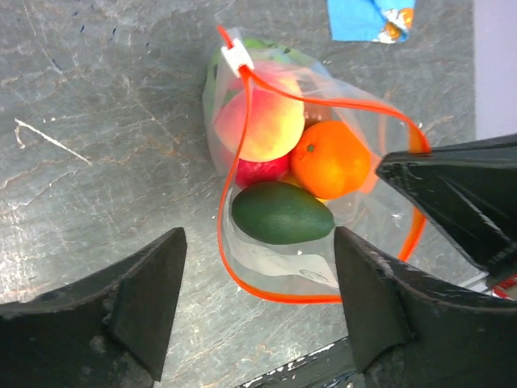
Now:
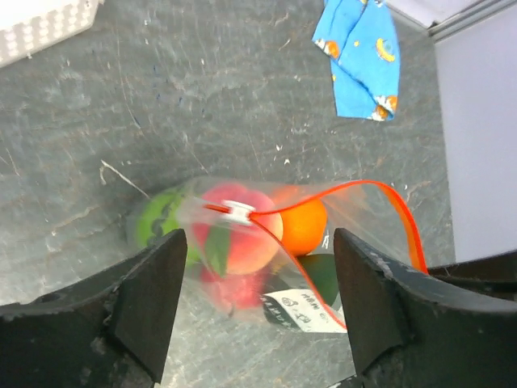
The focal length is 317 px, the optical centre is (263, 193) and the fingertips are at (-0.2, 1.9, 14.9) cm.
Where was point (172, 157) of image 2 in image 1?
[111, 108]
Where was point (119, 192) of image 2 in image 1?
[45, 157]
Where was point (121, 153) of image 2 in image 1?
[41, 108]
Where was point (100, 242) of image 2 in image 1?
[28, 216]
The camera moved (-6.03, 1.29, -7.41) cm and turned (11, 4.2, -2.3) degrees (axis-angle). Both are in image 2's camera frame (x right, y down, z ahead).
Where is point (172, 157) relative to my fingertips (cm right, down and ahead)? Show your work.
Same point in image 1: (111, 108)
Lens distortion: small
Without the rotation = (111, 108) rotated by (-11, -4.2, 2.3) degrees = (90, 162)
Shift in x = 90 - 172 = -82 px
Pixels from centre = 90 - 263 = -173 px
Depth = (focal length * move right - pixels from centre * move ahead) / shift = (317 * (-6.03) - (-173) * (-7.41)) / (-82) = (-1911.51 - 1281.93) / (-82) = -3193.44 / (-82) = 38.9 cm
Right of the camera = (x - centre x) * depth / focal length = (172 - 263) * 38.9 / 317 = -11.2 cm
Down from the camera = (y - centre y) * depth / focal length = (157 - 193) * 38.9 / 317 = -4.4 cm
From the fingertips = (right, down, depth) - fingertips = (-11.2, -4.4, 38.9) - (-0.2, 1.9, 14.9) = (-11.0, -6.3, 24.0) cm
Between the fingers? no
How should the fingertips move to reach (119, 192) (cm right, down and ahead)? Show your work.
Same point in image 1: (45, 157)
Lens distortion: small
Without the rotation = (45, 157) rotated by (-11, -4.2, 2.3) degrees = (11, 208)
Shift in x = 11 - 119 = -108 px
Pixels from centre = 11 - 263 = -252 px
Depth = (focal length * move right - pixels from centre * move ahead) / shift = (317 * (-6.03) - (-252) * (-7.41)) / (-108) = (-1911.51 - 1867.32) / (-108) = -3778.83 / (-108) = 35.0 cm
Right of the camera = (x - centre x) * depth / focal length = (119 - 263) * 35.0 / 317 = -15.9 cm
Down from the camera = (y - centre y) * depth / focal length = (192 - 193) * 35.0 / 317 = -0.1 cm
From the fingertips = (right, down, depth) - fingertips = (-15.9, -0.1, 35.0) - (-0.2, 1.9, 14.9) = (-15.7, -2.0, 20.1) cm
Between the fingers? no
